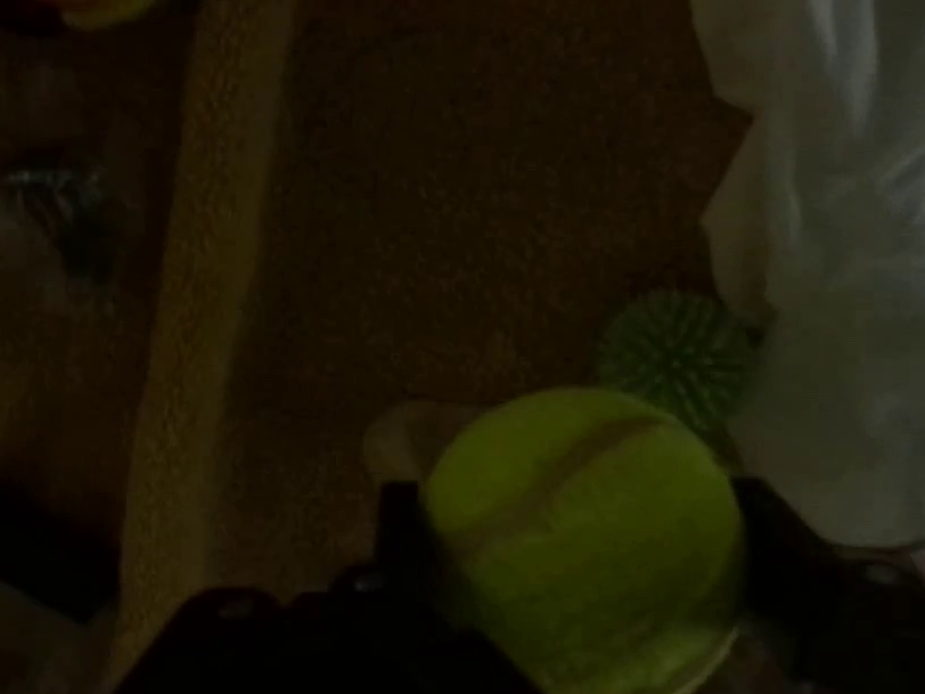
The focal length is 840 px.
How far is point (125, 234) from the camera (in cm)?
22.1
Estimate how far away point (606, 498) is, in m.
0.13
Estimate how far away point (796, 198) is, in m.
0.17
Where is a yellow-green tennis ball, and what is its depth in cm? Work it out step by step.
Position in the image: (578, 494)
Edge pixels: (445, 549), (742, 549)
Span in pixels = 742 − 445 = 297 px
Real span ≈ 4.8 cm
Depth = focal length × real span / span in pixels = 840 × 4.8 / 297 = 13.6 cm
